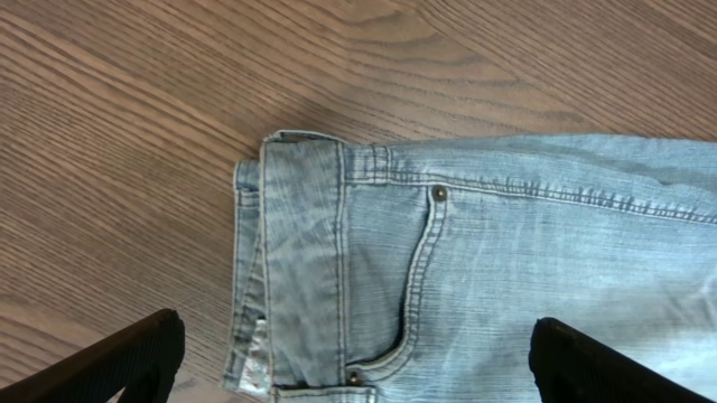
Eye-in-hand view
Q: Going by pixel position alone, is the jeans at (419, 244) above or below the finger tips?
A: above
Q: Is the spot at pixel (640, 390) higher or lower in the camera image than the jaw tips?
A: lower
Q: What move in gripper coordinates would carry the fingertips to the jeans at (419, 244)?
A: right by 1.6 in, down by 2.5 in, forward by 5.5 in
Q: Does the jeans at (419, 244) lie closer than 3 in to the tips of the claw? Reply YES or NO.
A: NO
